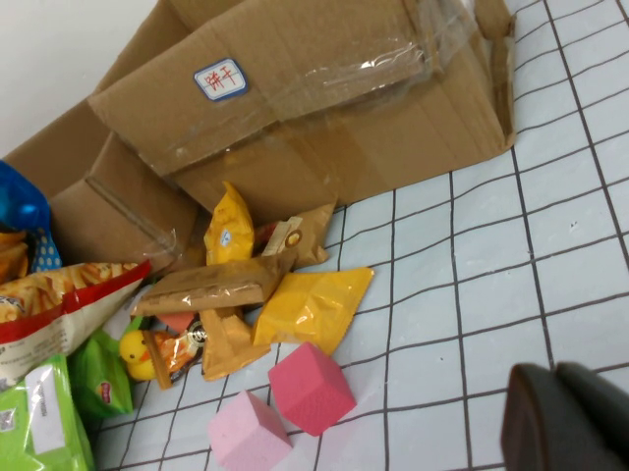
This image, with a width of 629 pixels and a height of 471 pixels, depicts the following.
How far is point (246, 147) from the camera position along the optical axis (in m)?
0.464

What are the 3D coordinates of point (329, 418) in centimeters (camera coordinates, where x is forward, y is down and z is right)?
(37.1, 10.6, 1.1)

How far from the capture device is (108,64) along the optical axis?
0.628m

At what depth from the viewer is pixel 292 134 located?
0.444 metres

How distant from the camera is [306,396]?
35.6cm

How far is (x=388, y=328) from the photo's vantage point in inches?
15.62

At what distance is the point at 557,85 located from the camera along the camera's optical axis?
0.449m

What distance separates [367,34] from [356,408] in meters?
0.229

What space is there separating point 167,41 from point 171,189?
0.139 metres

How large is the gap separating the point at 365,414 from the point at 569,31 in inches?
13.56

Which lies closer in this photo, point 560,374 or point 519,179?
point 560,374

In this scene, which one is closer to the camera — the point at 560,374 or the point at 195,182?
the point at 560,374

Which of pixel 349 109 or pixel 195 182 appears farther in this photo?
pixel 195 182

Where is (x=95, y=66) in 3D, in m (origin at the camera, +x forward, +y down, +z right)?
(0.630, -0.191, -0.227)

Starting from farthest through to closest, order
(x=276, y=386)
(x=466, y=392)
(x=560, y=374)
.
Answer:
(x=276, y=386) → (x=466, y=392) → (x=560, y=374)

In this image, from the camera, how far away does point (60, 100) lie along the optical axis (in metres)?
0.663

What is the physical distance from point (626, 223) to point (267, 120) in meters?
0.243

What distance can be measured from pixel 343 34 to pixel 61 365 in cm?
30.4

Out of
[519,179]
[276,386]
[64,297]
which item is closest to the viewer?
[276,386]

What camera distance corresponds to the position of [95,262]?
1.696 feet

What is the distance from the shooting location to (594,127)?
40.3 cm

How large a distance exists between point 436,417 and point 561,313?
0.090m

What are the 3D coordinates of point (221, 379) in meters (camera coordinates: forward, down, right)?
(0.465, 0.103, -0.070)
